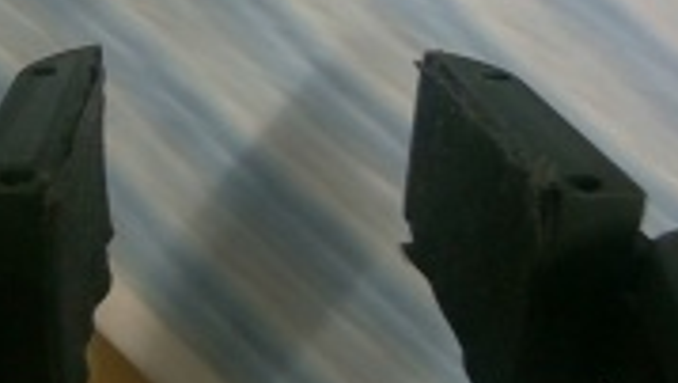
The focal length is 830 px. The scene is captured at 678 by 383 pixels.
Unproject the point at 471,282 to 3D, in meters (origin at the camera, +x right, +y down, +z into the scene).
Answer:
(0.013, 0.009, 0.090)

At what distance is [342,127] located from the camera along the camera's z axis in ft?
0.434

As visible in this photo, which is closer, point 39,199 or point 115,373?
point 39,199

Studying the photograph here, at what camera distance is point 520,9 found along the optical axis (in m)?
0.141

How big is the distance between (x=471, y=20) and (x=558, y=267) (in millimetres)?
69

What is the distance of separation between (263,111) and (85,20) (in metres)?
0.033

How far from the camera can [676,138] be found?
0.143 metres

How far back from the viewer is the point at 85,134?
0.085 m

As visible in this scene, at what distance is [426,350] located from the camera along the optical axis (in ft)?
0.431

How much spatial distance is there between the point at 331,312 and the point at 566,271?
0.056 metres

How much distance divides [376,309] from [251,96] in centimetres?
3.8

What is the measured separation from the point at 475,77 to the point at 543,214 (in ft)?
0.079

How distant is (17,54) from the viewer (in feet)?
0.408

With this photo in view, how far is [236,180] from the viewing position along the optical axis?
12.9 centimetres

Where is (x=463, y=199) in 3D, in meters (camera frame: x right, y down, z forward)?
(0.013, 0.001, 0.091)

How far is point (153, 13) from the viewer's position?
0.129 m

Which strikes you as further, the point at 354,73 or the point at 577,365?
the point at 354,73

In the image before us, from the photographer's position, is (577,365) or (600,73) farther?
(600,73)

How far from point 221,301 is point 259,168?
2.1 centimetres

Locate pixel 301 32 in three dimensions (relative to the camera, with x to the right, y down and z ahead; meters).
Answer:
(-0.006, -0.026, 0.133)

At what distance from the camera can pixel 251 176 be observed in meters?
0.129
